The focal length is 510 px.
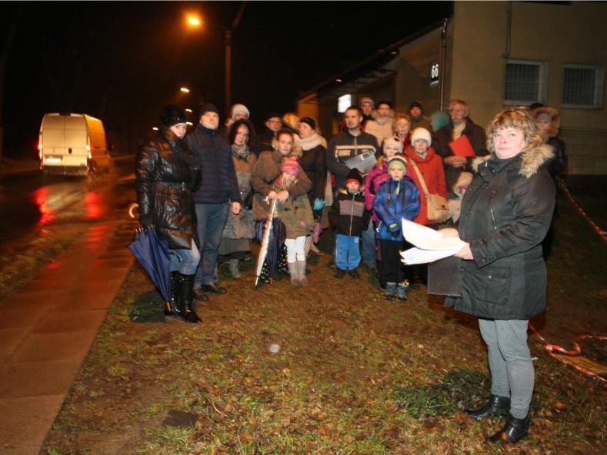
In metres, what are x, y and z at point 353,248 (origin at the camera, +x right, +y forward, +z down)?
(0.71, 7.22, 0.30)

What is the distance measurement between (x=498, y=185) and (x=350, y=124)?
4363mm

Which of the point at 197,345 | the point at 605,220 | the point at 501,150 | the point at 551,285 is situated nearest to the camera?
the point at 501,150

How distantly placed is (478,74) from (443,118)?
9.66 metres

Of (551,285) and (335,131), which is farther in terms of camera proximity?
(335,131)

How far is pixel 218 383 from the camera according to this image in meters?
4.00

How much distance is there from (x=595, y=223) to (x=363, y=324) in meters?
7.79

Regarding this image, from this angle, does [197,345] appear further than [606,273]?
No

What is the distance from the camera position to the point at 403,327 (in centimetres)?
562

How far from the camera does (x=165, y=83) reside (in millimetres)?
51316

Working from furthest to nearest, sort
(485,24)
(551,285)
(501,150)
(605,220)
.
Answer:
(485,24) → (605,220) → (551,285) → (501,150)

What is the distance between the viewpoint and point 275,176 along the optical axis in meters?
6.65

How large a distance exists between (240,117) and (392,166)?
2120 millimetres

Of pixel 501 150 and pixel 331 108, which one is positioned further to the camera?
pixel 331 108

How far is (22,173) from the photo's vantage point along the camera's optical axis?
24.4m

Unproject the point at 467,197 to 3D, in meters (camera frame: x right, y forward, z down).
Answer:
(1.15, 3.55, -0.21)

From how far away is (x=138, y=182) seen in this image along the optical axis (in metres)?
4.95

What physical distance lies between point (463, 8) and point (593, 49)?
5.18 meters

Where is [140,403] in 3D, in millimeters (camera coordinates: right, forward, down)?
(-1173, 3678, 1270)

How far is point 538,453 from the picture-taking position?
3.45 metres

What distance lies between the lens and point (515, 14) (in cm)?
1649

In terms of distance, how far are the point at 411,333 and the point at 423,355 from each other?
1.84ft

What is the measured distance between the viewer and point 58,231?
9867mm
